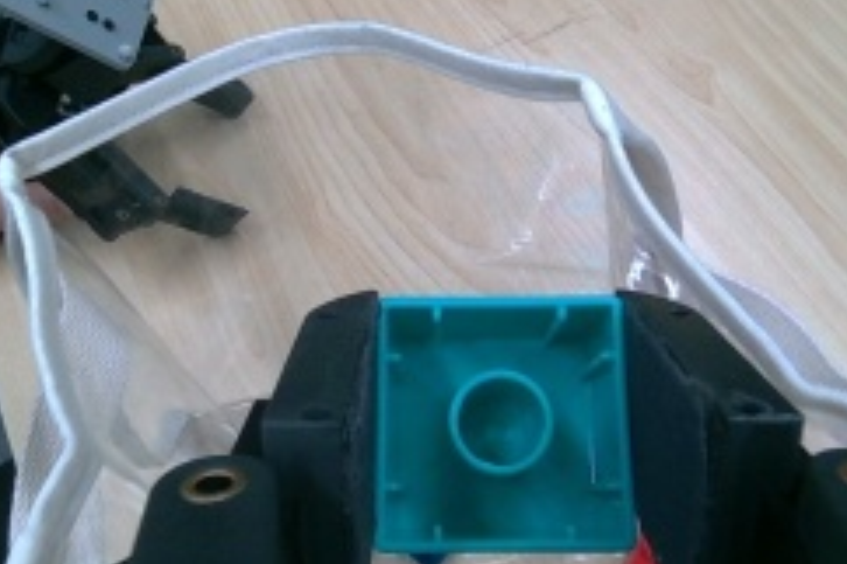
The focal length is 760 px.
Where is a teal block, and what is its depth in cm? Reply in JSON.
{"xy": [498, 425], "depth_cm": 9.6}
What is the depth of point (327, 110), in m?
0.443
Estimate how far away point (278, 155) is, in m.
0.431
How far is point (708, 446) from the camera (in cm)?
7.3
